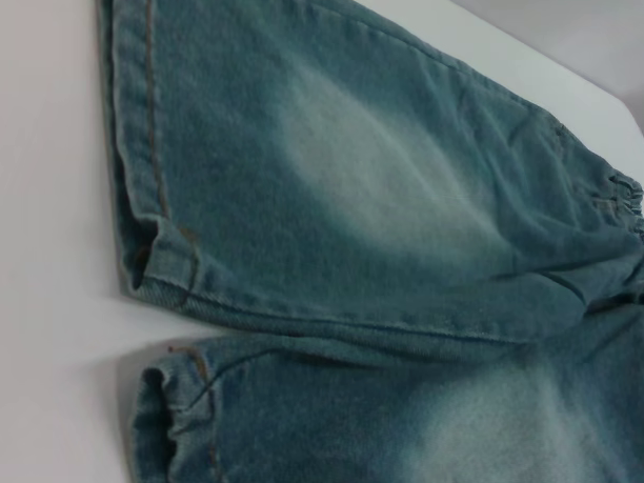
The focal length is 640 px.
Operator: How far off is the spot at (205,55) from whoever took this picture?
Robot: Depth: 0.263 m.
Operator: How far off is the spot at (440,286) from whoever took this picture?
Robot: Depth: 0.312 m.
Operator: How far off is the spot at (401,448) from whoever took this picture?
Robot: Depth: 0.238 m.
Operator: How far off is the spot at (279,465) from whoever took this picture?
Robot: Depth: 0.196 m.
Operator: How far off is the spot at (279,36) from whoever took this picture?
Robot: Depth: 0.306 m.
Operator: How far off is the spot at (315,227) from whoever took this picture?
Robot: Depth: 0.264 m.
